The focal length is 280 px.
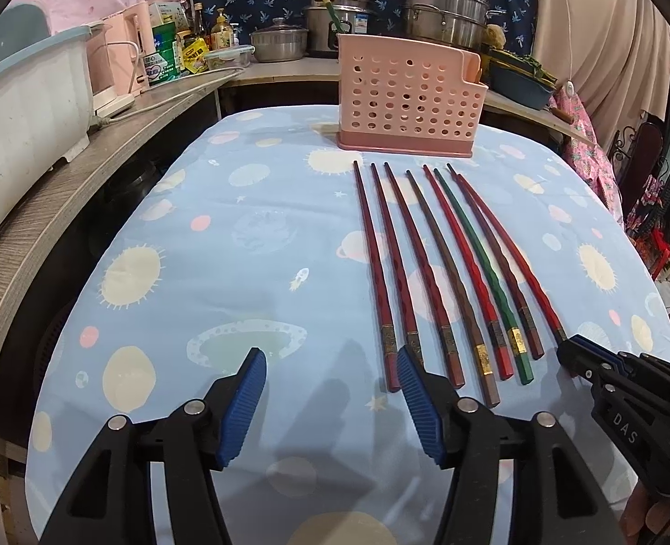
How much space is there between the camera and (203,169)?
0.291m

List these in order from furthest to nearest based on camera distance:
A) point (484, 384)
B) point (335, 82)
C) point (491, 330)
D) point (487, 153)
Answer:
point (335, 82) → point (487, 153) → point (491, 330) → point (484, 384)

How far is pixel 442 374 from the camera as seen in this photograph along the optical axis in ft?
0.487

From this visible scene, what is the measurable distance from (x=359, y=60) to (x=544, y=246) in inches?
10.55

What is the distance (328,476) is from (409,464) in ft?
0.136

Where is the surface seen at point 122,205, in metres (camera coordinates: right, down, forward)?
(-0.395, -0.127, 0.405)

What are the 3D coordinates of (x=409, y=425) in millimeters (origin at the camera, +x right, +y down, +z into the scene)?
(40, 81, 130)

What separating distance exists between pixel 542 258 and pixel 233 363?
0.268 meters

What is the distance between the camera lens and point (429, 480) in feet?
0.358

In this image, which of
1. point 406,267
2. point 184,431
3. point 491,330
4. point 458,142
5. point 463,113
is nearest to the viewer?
point 184,431

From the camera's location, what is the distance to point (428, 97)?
266 millimetres

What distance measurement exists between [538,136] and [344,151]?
0.794m

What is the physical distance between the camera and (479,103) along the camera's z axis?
0.894 ft

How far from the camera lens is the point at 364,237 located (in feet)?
0.714

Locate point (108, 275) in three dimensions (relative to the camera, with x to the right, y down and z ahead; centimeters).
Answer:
(-19.8, 0.1, 18.8)

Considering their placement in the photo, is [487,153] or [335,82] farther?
[335,82]

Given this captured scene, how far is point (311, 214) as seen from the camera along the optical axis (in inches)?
9.25

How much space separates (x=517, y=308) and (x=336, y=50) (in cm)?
89.3

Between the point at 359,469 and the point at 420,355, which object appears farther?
the point at 420,355

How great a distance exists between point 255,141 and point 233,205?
14.7 centimetres

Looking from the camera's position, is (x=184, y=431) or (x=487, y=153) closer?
(x=184, y=431)

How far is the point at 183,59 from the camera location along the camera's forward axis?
0.635 m

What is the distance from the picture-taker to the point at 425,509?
0.322ft
